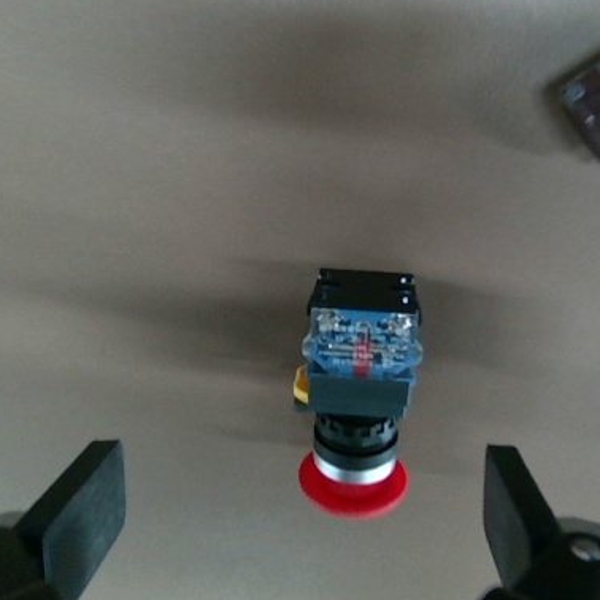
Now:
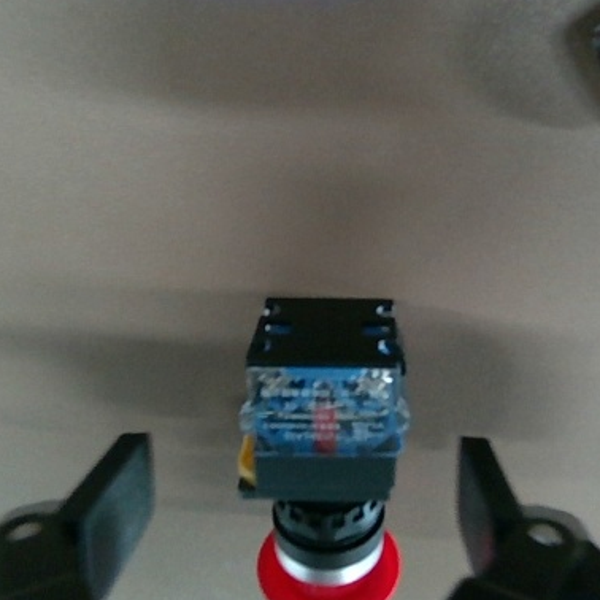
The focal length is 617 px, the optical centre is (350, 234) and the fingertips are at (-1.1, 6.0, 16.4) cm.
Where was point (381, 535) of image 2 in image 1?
[395, 453]
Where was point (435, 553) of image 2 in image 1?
[431, 484]
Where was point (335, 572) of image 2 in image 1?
[360, 473]
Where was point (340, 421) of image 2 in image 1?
[373, 352]
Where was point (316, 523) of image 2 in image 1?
[349, 433]
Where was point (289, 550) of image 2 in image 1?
[326, 455]
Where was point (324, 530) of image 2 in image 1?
[354, 439]
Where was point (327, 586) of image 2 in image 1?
[353, 485]
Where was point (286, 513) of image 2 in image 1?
[326, 426]
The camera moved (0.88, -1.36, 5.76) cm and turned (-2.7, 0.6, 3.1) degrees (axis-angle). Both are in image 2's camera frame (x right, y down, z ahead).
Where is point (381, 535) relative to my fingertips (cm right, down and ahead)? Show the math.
Match in image 1: (395, 453)
Lens distortion: small
Without the rotation = (395, 453) rotated by (2.7, -0.6, -3.1) degrees = (399, 418)
Shift in y = 418 - 535 = -117 px
Pixels from centre = 418 - 234 = 184 px
Depth = (focal length * move down - pixels from centre * move ahead) / shift = (617 * (-1.36) - 184 * 5.76) / (-117) = (-839.12 - 1059.84) / (-117) = -1898.96 / (-117) = 16.2 cm
Right of the camera = (x - centre x) * depth / focal length = (381 - 350) * 16.2 / 617 = 0.8 cm
Down from the camera = (y - centre y) * depth / focal length = (535 - 234) * 16.2 / 617 = 7.9 cm
From the fingertips = (right, down, depth) - fingertips = (0.8, 7.9, 16.2) - (-1.1, 6.0, 16.4) = (1.9, 1.9, -0.2) cm
If I closed now, would that point be between the fingertips? no
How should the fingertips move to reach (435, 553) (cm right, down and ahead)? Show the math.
Match in image 1: (431, 484)
Lens distortion: small
Without the rotation = (431, 484) rotated by (2.7, -0.6, -3.1) degrees = (435, 446)
Shift in y = 446 - 553 = -107 px
Pixels from centre = 446 - 234 = 212 px
Depth = (focal length * move down - pixels from centre * move ahead) / shift = (617 * (-1.36) - 212 * 5.76) / (-107) = (-839.12 - 1221.12) / (-107) = -2060.24 / (-107) = 19.3 cm
Right of the camera = (x - centre x) * depth / focal length = (435 - 350) * 19.3 / 617 = 2.7 cm
Down from the camera = (y - centre y) * depth / focal length = (553 - 234) * 19.3 / 617 = 10.0 cm
From the fingertips = (right, down, depth) - fingertips = (2.7, 10.0, 19.3) - (-1.1, 6.0, 16.4) = (3.8, 4.0, 2.9) cm
If I closed now, would that point be between the fingertips? no
